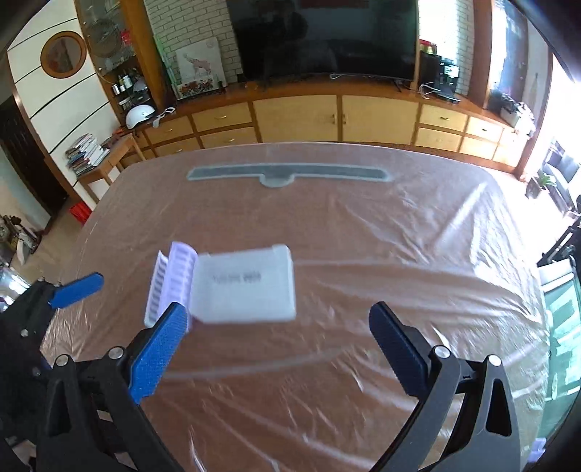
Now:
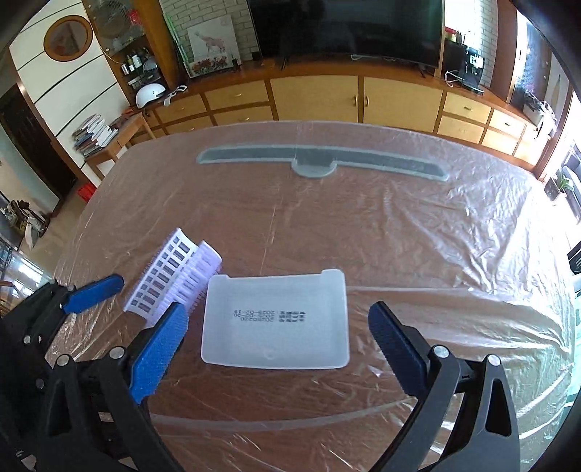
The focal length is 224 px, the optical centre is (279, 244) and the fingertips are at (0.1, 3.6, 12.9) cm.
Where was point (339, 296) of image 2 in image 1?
[285, 263]
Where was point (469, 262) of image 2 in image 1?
[403, 241]
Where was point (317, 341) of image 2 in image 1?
[271, 298]
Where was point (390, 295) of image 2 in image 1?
[331, 267]
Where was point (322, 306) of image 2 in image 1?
[273, 271]
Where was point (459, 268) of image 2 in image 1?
[392, 246]
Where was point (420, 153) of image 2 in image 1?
[367, 161]
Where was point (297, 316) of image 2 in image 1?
[256, 279]
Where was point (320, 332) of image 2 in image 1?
[272, 290]
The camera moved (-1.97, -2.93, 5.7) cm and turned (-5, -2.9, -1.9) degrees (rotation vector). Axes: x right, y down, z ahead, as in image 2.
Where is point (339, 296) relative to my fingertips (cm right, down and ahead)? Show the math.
Same point in image 1: (285, 263)
Lens distortion: small
Corrected for the turn = (285, 263) rotated by (5, 2.9, 1.9) degrees = (296, 244)
Disparity in y = 244 - 296 = -52 px
Pixels from centre = 244 - 244 = 0 px
Depth = (focal length * move down - pixels from centre * move ahead) / disparity = (224 * (-2.93) - 0 * 5.7) / (-52) = (-656.32 - 0) / (-52) = -656.32 / (-52) = 12.6 cm
Right of the camera = (x - centre x) * depth / focal length = (339 - 279) * 12.6 / 224 = 3.4 cm
Down from the camera = (y - centre y) * depth / focal length = (296 - 244) * 12.6 / 224 = 2.9 cm
From the fingertips = (right, down, depth) - fingertips = (3.4, 2.9, 12.6) - (0.1, 3.6, 12.9) = (3.3, -0.7, -0.3) cm
Between the fingers? maybe
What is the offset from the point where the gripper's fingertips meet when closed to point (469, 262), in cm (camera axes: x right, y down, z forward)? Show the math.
Same point in image 1: (403, 241)
Lens distortion: too large to triangulate
Depth by eye: about 13.2 cm
Right of the camera: about 15.4 cm
Down from the camera: about 1.4 cm
From the fingertips = (right, down, depth) - fingertips = (15.4, 1.4, 13.2) - (0.1, 3.6, 12.9) = (15.3, -2.2, 0.3) cm
Between the fingers? no
